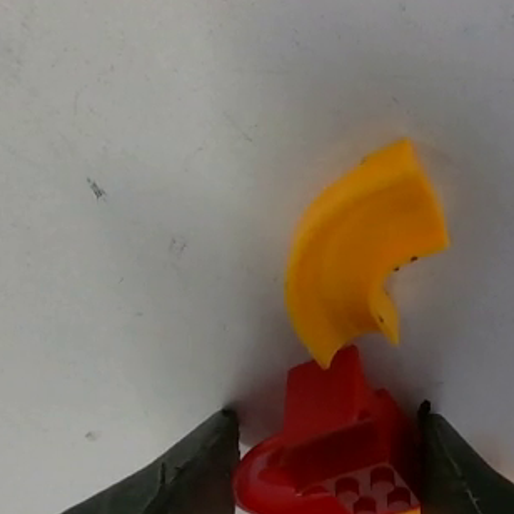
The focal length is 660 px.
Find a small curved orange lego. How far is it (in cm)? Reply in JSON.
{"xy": [376, 221], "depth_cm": 10.7}
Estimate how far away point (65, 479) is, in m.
0.168
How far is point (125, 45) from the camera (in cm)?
9.3
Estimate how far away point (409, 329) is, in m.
0.130
